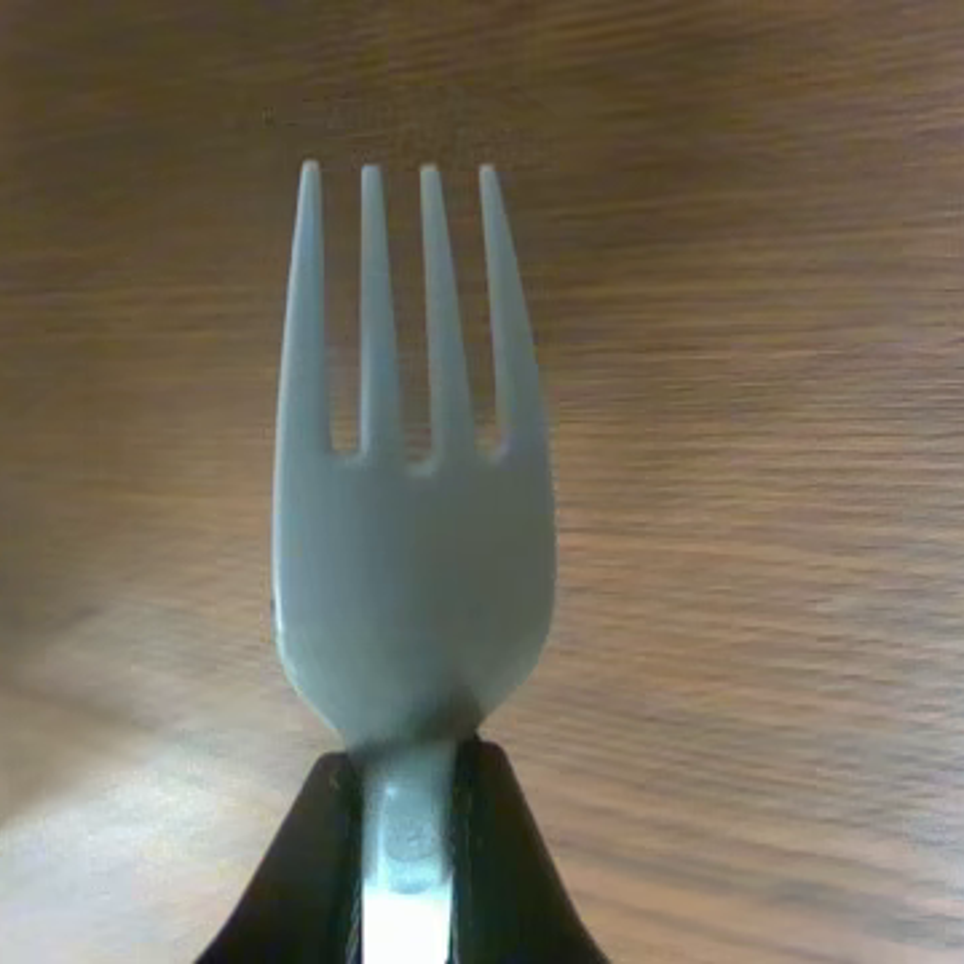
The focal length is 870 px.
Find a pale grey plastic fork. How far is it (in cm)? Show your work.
Location: (416, 544)
Endpoints: (274, 563), (552, 563)
Apparent span = 552 − 274 = 278 px
Physical span ≈ 2.8 cm
Depth = focal length × physical span / apparent span = 870 × 2.8 / 278 = 8.8 cm
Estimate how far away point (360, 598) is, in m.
0.085
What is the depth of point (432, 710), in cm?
8.6
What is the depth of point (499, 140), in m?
0.117
